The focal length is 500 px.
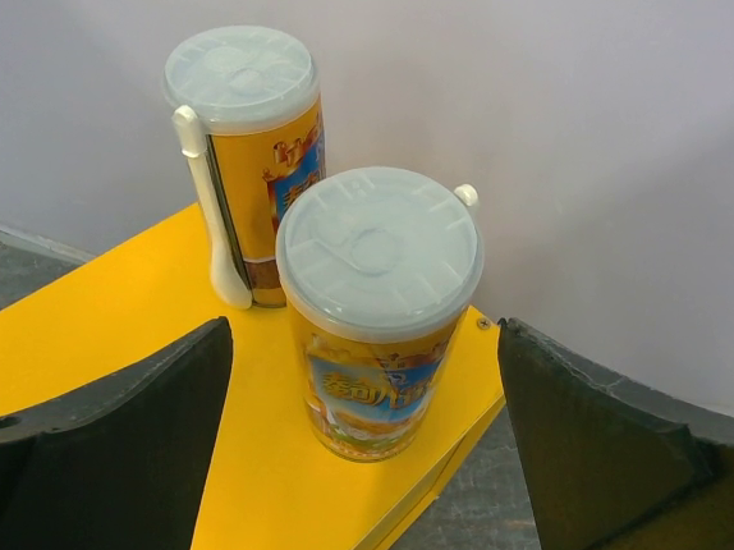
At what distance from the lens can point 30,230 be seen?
29.98 inches

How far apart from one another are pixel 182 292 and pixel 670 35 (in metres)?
0.334

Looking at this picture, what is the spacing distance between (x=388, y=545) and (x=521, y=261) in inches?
13.08

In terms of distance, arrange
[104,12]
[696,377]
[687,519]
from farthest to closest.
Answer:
[696,377], [104,12], [687,519]

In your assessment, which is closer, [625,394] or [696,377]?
[625,394]

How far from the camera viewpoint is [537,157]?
15.38 inches

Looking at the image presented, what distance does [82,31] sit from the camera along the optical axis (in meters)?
0.422

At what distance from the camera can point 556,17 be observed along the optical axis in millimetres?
304

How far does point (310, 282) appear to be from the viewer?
14.7 cm

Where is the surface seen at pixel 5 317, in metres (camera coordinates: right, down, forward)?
(-0.213, 0.025, 0.292)

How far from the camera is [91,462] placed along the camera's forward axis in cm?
7.4

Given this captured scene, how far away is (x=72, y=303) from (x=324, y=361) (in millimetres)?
212

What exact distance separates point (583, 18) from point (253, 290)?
0.844 feet

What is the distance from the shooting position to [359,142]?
0.426 m

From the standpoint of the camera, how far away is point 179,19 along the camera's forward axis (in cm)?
38.4

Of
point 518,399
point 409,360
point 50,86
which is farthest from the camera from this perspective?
point 50,86

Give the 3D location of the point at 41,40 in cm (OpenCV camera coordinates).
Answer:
(-29.1, -21.0, 44.5)

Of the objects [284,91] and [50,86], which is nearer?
[284,91]

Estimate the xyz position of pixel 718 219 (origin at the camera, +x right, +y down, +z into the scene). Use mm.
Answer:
(282, -45, 395)

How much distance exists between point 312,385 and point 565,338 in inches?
18.23

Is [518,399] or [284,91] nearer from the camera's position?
[518,399]

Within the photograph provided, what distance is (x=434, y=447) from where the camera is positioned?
0.262 metres

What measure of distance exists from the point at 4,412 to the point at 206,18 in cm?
29.9
